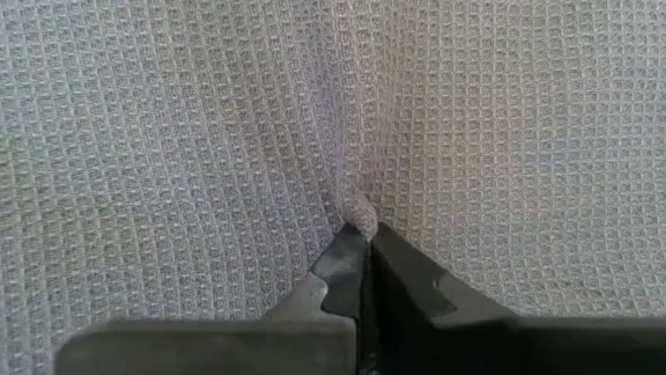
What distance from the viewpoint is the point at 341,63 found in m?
0.11

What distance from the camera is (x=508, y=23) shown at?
0.412ft

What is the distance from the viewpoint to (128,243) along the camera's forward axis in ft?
0.36

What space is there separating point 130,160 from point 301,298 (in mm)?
76

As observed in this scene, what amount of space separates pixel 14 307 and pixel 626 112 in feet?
0.67

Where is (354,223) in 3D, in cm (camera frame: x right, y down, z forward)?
(0.6, 1.0, 10.5)

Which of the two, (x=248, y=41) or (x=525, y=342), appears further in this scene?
(x=248, y=41)

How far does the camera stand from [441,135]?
0.12 metres

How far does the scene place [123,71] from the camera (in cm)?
11.0

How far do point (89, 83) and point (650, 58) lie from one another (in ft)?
0.60

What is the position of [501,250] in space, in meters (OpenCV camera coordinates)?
(0.056, 0.021, 0.126)

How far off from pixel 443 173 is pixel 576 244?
0.178 feet

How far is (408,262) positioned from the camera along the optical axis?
8.0 centimetres

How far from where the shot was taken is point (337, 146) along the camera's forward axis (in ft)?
0.38

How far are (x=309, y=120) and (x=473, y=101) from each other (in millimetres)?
56

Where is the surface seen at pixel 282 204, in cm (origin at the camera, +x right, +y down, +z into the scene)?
(-1.6, 0.5, 11.6)

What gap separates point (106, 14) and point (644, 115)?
0.18m

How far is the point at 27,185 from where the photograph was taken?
10.6 centimetres

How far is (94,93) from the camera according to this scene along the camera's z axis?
0.11 meters

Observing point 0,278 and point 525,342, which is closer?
point 525,342
